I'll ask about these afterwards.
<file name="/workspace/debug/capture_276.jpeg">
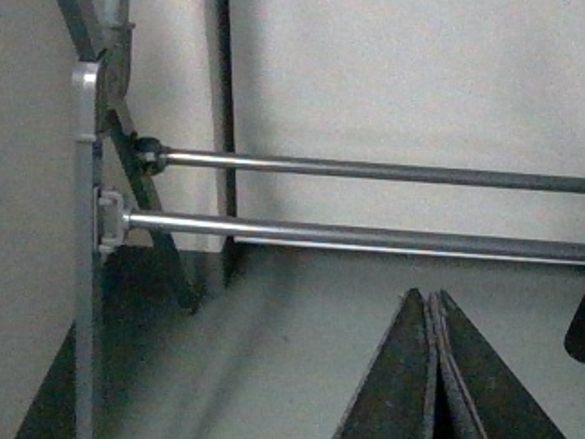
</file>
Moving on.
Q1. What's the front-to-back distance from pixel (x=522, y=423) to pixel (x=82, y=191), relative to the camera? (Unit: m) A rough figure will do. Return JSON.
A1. {"result_m": 0.86}

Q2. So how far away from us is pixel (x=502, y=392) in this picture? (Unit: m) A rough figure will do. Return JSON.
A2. {"result_m": 0.08}

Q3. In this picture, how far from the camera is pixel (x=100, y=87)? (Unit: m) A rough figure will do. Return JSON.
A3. {"result_m": 0.90}

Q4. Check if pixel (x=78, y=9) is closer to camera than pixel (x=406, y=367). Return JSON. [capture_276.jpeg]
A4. {"result": false}

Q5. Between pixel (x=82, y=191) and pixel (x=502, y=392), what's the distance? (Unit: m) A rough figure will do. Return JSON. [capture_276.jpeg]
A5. {"result_m": 0.90}

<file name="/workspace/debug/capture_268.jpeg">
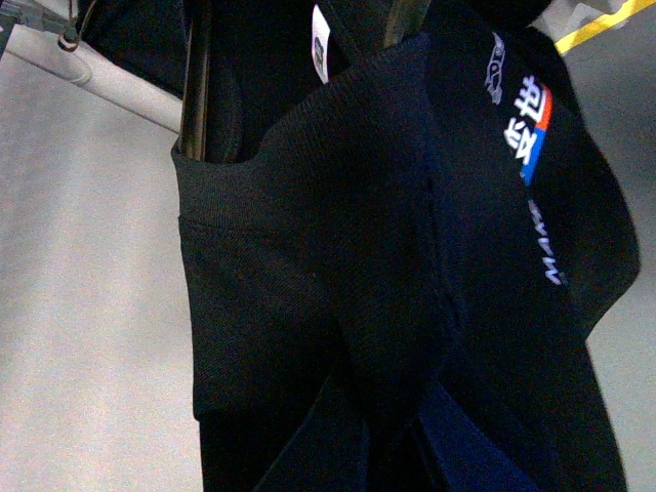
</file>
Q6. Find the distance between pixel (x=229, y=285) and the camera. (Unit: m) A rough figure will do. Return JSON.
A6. {"result_m": 0.11}

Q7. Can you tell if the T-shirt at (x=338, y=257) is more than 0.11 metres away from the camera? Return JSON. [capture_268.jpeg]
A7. {"result": false}

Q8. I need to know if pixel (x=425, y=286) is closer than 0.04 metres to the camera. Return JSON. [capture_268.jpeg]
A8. {"result": false}

